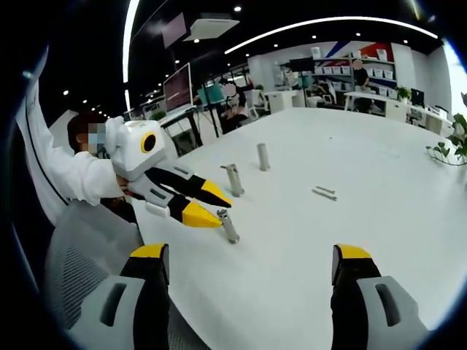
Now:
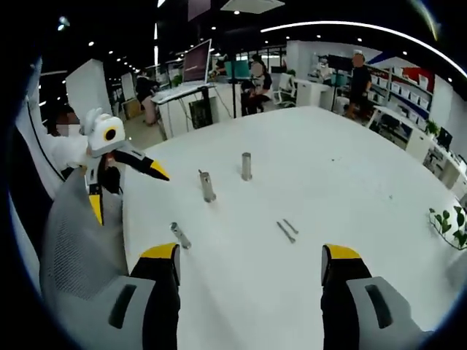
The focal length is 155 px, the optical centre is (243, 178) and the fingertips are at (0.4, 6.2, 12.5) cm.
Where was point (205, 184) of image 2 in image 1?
[233, 178]
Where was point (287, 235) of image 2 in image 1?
[326, 197]
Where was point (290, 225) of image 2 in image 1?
[324, 189]
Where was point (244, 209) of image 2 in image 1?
[277, 191]
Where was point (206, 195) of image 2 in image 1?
[235, 190]
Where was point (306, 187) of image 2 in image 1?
[321, 161]
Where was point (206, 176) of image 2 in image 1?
[233, 166]
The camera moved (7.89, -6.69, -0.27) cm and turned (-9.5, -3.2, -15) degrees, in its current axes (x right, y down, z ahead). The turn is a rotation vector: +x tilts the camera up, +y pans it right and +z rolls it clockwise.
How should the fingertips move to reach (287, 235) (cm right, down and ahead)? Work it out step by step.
In image 1: (326, 197)
Lens distortion: too large to triangulate
Depth by eye ≈ 25.1 cm
Right of the camera ≈ 7.7 cm
Down from the camera ≈ 10.2 cm
From the fingertips = (right, down, depth) - fingertips = (7.7, 10.2, 25.1) - (0.4, 6.2, 12.5) = (7.3, 4.0, 12.6) cm
Would the fingertips close on that exact spot? no
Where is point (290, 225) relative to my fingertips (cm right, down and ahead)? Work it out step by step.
In image 1: (324, 189)
Lens distortion: too large to triangulate
Depth by eye ≈ 26.5 cm
Right of the camera ≈ 8.7 cm
Down from the camera ≈ 8.8 cm
From the fingertips = (right, down, depth) - fingertips = (8.7, 8.8, 26.5) - (0.4, 6.2, 12.5) = (8.3, 2.6, 14.0) cm
Would the fingertips close on that exact spot? no
